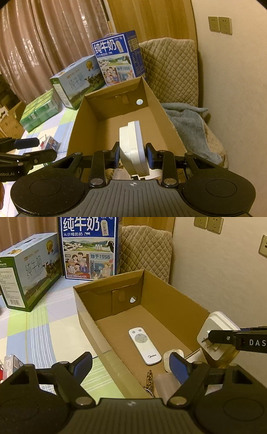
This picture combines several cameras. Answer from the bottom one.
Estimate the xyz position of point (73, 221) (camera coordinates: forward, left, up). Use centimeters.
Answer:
(46.2, 21.7, 36.7)

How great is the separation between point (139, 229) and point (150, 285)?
40.4 centimetres

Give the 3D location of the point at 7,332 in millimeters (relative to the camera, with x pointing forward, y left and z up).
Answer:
(391, 392, -27)

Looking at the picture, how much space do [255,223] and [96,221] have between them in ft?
2.158

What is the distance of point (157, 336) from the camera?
1.435 ft

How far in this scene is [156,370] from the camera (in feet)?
1.167

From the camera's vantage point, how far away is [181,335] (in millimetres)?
418

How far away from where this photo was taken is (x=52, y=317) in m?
0.457

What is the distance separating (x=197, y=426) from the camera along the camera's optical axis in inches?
1.86

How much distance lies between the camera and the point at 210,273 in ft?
2.477

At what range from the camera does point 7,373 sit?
0.247 metres

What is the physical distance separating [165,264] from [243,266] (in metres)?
0.433

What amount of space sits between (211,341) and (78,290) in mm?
306

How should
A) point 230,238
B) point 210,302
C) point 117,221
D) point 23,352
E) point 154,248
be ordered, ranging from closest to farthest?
point 23,352
point 117,221
point 230,238
point 154,248
point 210,302

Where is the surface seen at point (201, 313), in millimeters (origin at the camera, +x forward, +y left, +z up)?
(333, -150, 26)

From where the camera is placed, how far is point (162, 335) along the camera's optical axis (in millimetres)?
440

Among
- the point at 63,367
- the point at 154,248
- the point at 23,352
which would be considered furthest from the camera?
the point at 154,248

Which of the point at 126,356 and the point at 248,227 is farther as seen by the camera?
the point at 248,227

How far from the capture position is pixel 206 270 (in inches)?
30.21

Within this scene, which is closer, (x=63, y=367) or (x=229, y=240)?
(x=63, y=367)

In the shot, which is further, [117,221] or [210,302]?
[210,302]

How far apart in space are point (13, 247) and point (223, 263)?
0.900 meters

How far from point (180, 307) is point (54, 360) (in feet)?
1.108
